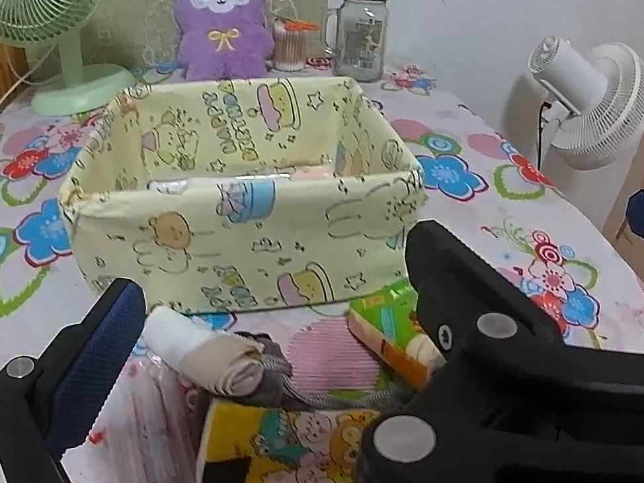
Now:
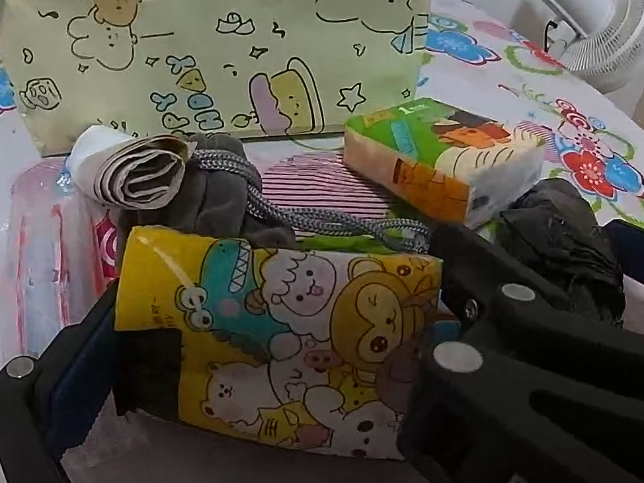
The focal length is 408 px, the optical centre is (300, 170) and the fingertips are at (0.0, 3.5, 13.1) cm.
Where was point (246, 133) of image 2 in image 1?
[275, 307]
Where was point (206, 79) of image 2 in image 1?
[244, 279]
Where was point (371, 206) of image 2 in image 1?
[366, 363]
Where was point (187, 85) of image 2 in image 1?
[230, 283]
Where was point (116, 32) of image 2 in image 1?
[173, 251]
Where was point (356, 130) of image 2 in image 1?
[356, 311]
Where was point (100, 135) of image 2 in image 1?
[170, 318]
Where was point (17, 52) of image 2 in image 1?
[90, 258]
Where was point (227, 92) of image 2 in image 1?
[260, 286]
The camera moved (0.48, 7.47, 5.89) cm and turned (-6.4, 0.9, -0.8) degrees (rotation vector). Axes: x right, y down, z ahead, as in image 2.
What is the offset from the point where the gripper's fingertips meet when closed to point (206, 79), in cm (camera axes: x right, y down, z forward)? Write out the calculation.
Same point in image 1: (244, 279)
Lens distortion: small
Without the rotation = (244, 279) rotated by (6.4, -0.9, 0.8) degrees = (238, 231)
Parallax in y = 231 − 79 = 152 px
Pixels from centre = 231 − 170 = 61 px
Depth = (focal length × move down − pixels from centre × move ahead) ÷ parallax = (408 × 7.47 − 61 × 5.89) ÷ 152 = (3047.76 − 359.29) ÷ 152 = 2688.47 ÷ 152 = 17.7 cm
Right of the camera ≈ -4.2 cm
Down from the camera ≈ -4.1 cm
Offset = (right, down, depth) − fingertips = (-4.2, -4.1, 17.7) − (0.0, 3.5, 13.1) = (-4.2, -7.6, 4.6) cm
Between the fingers? no
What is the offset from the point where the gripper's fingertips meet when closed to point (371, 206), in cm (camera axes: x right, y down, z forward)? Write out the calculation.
Same point in image 1: (366, 363)
Lens distortion: too large to triangulate
Depth by eye ≈ 16.5 cm
Right of the camera = (x − centre x) × depth ÷ focal length = (371 − 300) × 16.5 ÷ 408 = 2.9 cm
Down from the camera = (y − centre y) × depth ÷ focal length = (206 − 170) × 16.5 ÷ 408 = 1.5 cm
Offset = (right, down, depth) − fingertips = (2.9, 1.5, 16.5) − (0.0, 3.5, 13.1) = (2.9, -2.0, 3.4) cm
Between the fingers? no
